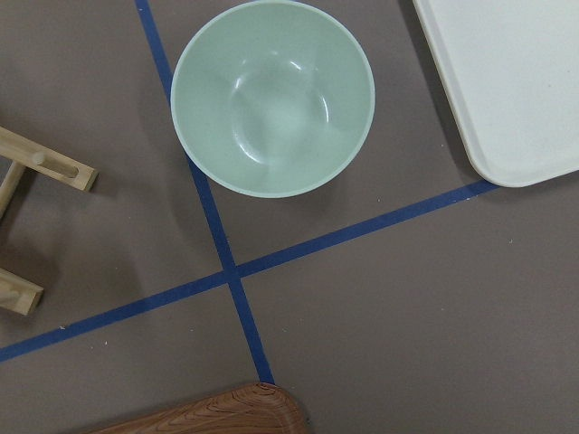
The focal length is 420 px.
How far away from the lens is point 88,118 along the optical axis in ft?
1.100

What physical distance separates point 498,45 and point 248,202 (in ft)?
0.757

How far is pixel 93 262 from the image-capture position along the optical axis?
12.86 inches

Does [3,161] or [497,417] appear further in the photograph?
[3,161]

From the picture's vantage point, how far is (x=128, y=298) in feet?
1.062

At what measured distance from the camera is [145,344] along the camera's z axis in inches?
12.61

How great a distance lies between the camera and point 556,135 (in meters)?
0.321

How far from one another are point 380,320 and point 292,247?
8.6cm

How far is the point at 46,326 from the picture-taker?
324 millimetres

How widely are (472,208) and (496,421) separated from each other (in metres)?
0.159

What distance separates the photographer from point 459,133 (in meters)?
0.325

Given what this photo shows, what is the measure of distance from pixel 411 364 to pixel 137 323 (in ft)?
0.688

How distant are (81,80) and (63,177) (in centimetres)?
8.6

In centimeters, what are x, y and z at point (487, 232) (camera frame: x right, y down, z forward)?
(15.0, 1.1, 31.9)

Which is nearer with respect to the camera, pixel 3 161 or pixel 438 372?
pixel 438 372

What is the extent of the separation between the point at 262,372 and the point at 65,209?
19.9 cm

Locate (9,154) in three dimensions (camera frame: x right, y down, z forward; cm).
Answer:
(-20.2, -4.7, 30.2)

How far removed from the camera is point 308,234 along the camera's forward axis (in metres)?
0.323

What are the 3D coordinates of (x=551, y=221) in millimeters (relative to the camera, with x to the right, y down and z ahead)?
(199, 2, 319)

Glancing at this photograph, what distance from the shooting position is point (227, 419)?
0.302m
